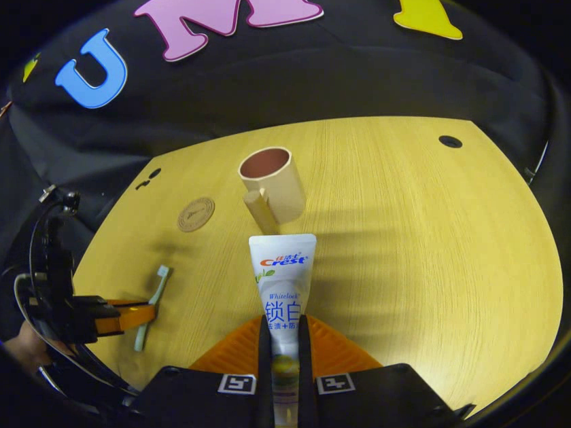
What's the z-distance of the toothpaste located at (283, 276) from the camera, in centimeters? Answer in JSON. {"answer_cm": 14.0}
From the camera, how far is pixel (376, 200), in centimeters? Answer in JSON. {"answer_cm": 31.4}
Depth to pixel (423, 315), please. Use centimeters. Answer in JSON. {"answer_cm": 18.3}
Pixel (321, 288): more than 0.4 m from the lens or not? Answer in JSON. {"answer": false}
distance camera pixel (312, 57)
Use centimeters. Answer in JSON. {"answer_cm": 34.3}
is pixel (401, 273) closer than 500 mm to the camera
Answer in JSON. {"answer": true}
